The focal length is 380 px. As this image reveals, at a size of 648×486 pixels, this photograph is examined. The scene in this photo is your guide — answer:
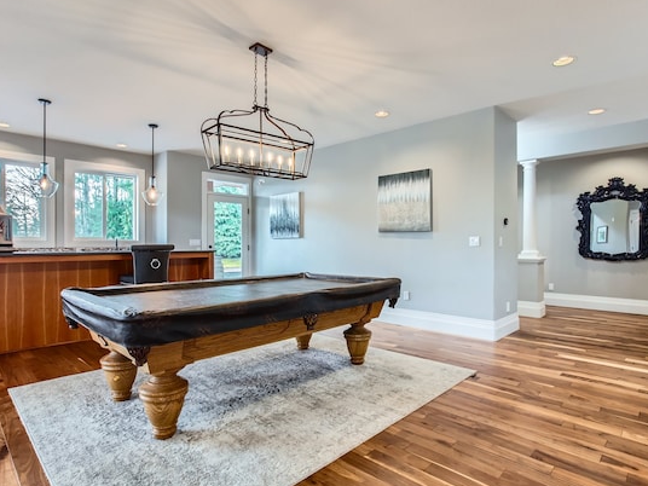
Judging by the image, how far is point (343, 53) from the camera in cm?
306

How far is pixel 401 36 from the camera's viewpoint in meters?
2.81

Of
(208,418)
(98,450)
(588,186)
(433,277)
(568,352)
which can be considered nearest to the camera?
(98,450)

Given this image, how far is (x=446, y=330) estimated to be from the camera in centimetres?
464

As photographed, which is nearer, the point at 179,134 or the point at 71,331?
the point at 71,331

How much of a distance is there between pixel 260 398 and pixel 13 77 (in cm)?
364

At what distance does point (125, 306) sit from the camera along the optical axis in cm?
213

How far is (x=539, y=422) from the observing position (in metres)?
2.31

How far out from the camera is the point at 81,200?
5.91 m

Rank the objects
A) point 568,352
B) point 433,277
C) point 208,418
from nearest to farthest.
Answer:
point 208,418
point 568,352
point 433,277

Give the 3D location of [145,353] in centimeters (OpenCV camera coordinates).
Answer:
(-85, 53, 179)

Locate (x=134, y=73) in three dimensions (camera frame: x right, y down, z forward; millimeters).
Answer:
(-1697, -1522, 3397)

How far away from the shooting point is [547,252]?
6.80m

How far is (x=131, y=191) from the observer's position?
21.4 ft

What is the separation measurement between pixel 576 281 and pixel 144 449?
22.6 ft

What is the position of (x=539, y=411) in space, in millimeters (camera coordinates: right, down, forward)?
(1383, 1082, 2459)

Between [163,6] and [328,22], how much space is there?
1064 mm

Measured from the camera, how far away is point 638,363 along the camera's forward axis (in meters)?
3.47

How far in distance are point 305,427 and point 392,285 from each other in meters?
1.43

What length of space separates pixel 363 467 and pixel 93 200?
6003 mm

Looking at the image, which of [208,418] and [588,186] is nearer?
[208,418]

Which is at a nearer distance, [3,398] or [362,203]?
[3,398]

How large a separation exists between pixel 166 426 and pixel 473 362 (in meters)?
2.64
